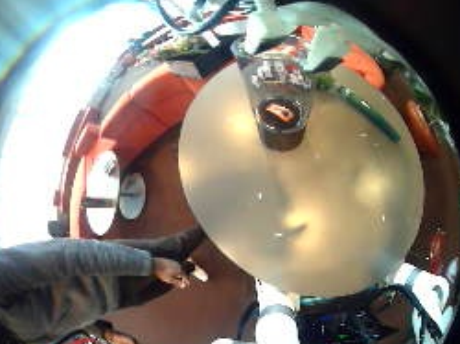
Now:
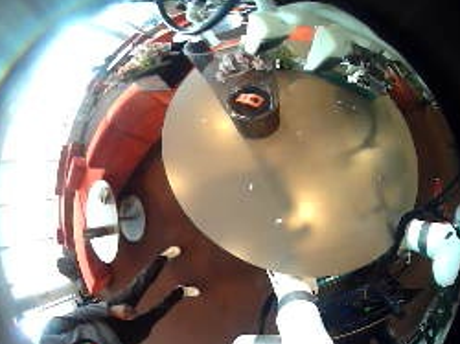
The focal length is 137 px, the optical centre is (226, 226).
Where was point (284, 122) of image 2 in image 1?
[306, 141]
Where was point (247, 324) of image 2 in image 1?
[226, 326]
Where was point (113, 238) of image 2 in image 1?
[109, 211]
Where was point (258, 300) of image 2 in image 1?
[241, 305]
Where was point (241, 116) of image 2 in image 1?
[267, 126]
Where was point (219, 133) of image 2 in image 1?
[241, 133]
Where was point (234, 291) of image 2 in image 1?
[217, 290]
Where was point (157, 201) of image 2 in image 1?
[161, 185]
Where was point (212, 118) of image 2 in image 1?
[237, 118]
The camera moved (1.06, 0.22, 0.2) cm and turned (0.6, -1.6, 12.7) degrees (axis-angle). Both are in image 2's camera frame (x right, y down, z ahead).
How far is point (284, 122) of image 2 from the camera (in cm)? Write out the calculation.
Match in image 1: (306, 141)
Lens distortion: too large to triangulate
Estimated depth: about 28.4 cm
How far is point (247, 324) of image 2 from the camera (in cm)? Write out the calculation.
Match in image 1: (226, 326)
Lens distortion: too large to triangulate
Estimated depth: about 123.9 cm
